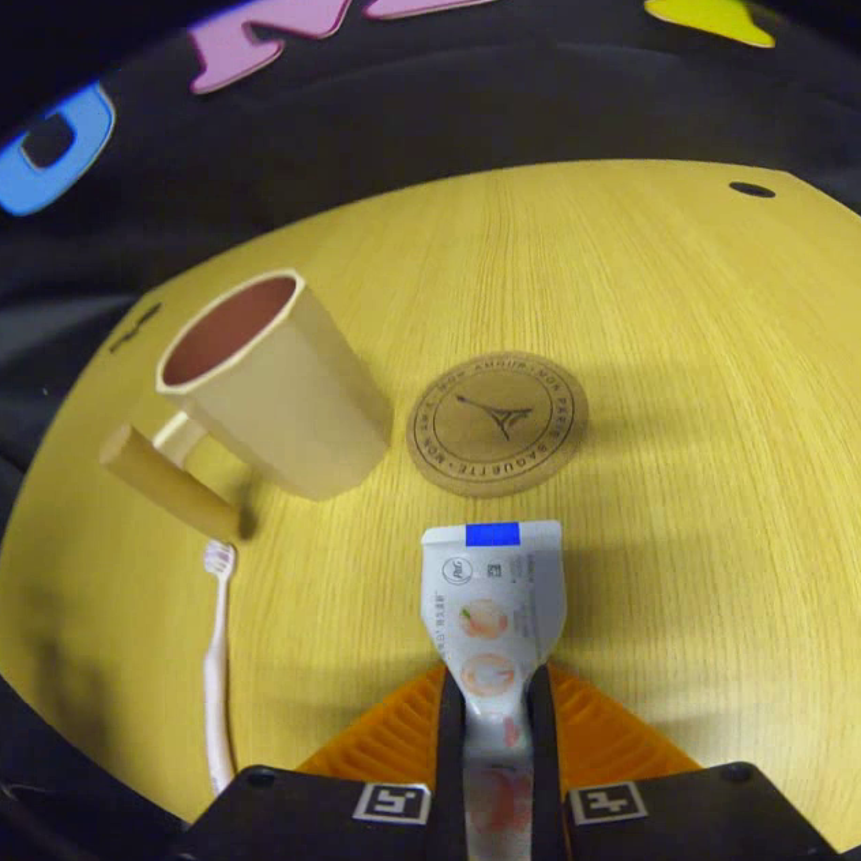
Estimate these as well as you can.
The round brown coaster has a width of 96 mm.
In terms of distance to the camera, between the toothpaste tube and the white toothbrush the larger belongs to the white toothbrush.
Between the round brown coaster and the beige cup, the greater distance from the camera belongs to the round brown coaster.
